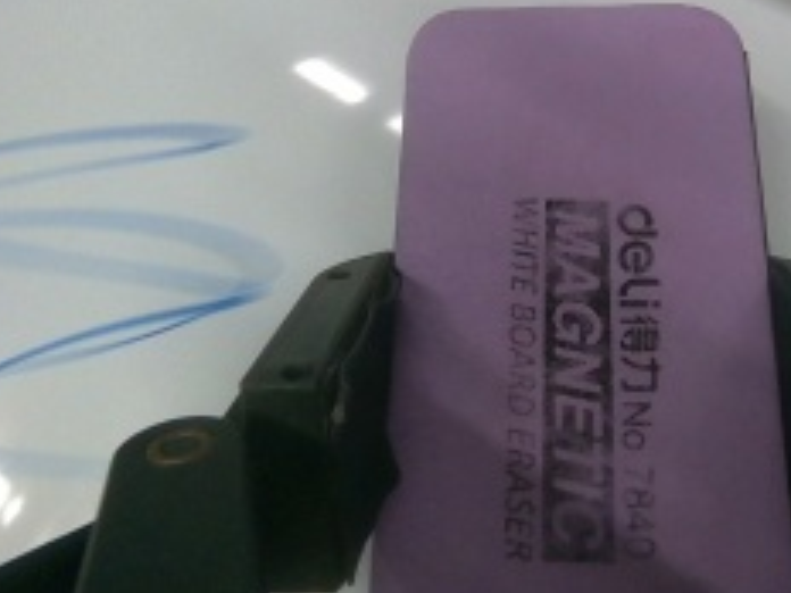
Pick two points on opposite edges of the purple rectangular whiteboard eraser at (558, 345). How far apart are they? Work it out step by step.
Actual size ≈ 4.4 cm
Edge pixels: (397, 345), (772, 345)
Size in pixels = 772 - 397 = 375 px
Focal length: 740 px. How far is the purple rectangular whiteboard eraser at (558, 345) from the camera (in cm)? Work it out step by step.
Depth = focal length · actual size / size in pixels = 740 · 4.4 / 375 = 8.7 cm
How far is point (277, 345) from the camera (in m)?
0.075
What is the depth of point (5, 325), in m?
0.129
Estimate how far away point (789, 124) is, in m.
0.136
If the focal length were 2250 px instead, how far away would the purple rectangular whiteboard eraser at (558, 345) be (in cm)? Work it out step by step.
Depth = focal length · actual size / size in pixels = 2250 · 4.4 / 375 = 26.4 cm
